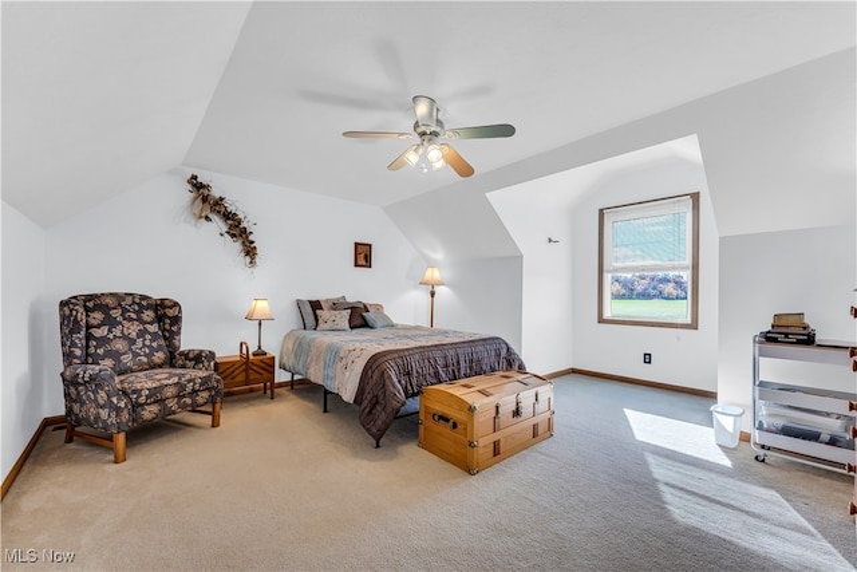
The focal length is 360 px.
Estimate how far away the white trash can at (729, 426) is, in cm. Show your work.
Edges: (727, 404), (727, 448)
Actual span ≈ 33.5 cm
Span in the image = 448 − 404 = 44 px
Depth = focal length × actual span ÷ span in the image = 360 × 33.5 ÷ 44 = 274.1 cm
